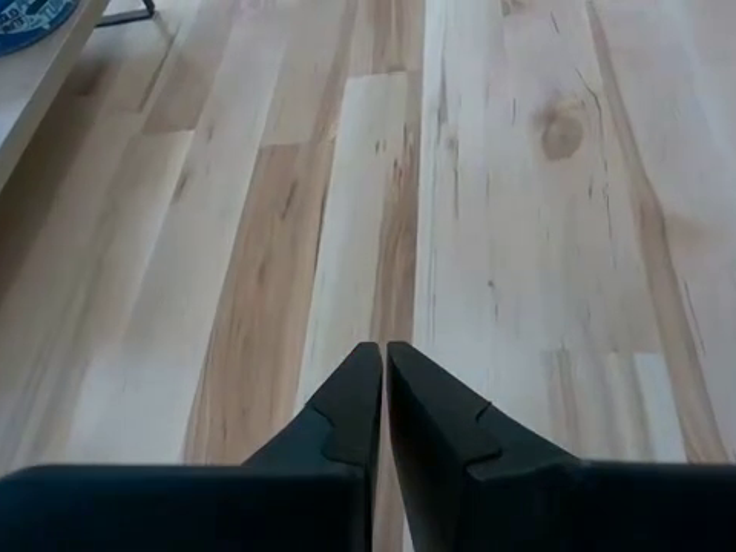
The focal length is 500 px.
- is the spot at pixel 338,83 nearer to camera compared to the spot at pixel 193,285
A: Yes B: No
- B
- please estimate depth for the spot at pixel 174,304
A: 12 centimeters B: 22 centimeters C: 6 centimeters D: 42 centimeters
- B
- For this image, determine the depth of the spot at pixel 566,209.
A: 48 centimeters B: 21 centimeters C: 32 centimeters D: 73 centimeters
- B
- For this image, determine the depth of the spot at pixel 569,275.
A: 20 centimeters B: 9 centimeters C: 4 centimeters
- A
